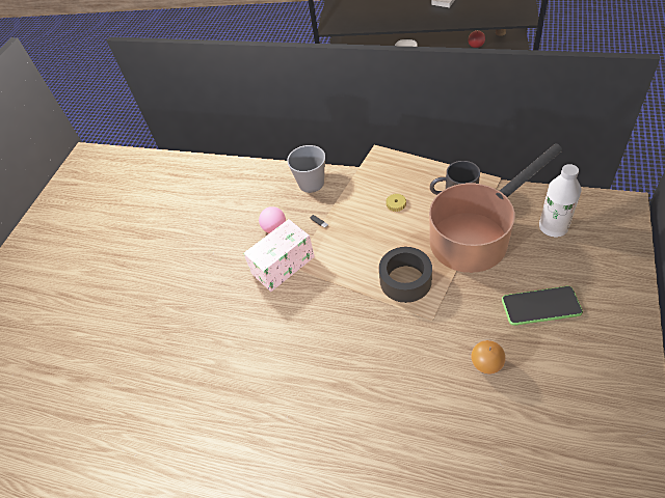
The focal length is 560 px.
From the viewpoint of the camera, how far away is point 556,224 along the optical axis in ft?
3.888

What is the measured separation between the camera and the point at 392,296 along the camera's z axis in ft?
3.788

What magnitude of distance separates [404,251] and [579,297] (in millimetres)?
353

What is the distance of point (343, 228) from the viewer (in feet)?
4.257

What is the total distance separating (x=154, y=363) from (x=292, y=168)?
20.93 inches

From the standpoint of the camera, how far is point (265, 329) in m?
1.160

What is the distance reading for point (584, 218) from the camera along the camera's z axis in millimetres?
1237

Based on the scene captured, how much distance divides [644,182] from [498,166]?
0.833m

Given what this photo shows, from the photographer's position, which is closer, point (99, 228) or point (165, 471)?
point (165, 471)

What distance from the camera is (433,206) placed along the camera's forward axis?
1.201 m

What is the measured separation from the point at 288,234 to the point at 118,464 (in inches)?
21.51

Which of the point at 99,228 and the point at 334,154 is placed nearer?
the point at 99,228

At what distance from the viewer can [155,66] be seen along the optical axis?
174.7cm

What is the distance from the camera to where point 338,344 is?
1.119 meters

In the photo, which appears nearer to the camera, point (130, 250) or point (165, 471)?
point (165, 471)

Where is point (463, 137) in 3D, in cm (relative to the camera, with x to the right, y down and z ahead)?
(38.8, -33.0, 167.1)

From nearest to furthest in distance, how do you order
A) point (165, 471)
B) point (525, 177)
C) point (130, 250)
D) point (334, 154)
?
point (165, 471), point (525, 177), point (130, 250), point (334, 154)

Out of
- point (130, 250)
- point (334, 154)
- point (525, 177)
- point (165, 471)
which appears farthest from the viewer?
point (334, 154)

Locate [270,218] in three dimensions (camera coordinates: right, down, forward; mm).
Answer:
(-139, -69, 1270)

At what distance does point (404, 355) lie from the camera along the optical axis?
1088 mm

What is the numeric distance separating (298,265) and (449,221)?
351mm

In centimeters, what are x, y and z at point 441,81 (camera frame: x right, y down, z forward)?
(29.5, -45.6, 153.7)

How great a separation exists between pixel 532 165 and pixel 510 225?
0.467 feet
